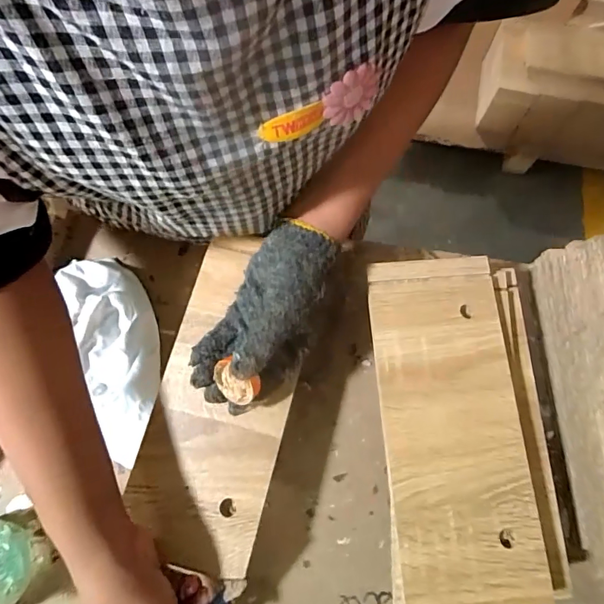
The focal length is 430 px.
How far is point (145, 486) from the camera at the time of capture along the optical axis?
38.6 cm

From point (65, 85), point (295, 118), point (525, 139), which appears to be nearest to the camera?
point (65, 85)

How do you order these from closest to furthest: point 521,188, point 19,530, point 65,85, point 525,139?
point 65,85 < point 19,530 < point 525,139 < point 521,188

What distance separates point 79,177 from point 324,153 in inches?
6.43

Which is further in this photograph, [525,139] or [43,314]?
[525,139]

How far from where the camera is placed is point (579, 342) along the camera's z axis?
408 mm

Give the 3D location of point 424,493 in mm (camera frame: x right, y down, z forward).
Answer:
(104, 161, 364)

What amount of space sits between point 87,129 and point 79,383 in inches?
8.71

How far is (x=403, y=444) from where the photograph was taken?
372mm

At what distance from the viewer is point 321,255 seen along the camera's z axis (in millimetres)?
352

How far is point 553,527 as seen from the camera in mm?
381

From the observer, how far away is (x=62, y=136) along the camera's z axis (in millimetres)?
219

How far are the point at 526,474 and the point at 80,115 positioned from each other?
0.413 meters

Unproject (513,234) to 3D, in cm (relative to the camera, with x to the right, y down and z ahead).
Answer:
(74.2, -23.7, 146.3)

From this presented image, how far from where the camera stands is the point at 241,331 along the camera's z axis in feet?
1.277

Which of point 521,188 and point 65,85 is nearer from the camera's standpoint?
point 65,85

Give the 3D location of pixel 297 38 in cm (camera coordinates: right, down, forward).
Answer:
(-0.2, -13.1, 20.6)

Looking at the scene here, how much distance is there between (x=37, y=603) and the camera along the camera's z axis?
44.0 cm

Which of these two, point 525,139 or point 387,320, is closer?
point 387,320

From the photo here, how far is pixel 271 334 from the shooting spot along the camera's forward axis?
33.3 centimetres

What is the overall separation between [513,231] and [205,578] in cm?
144.7

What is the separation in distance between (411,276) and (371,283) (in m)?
0.041

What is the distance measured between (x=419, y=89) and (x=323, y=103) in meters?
0.167
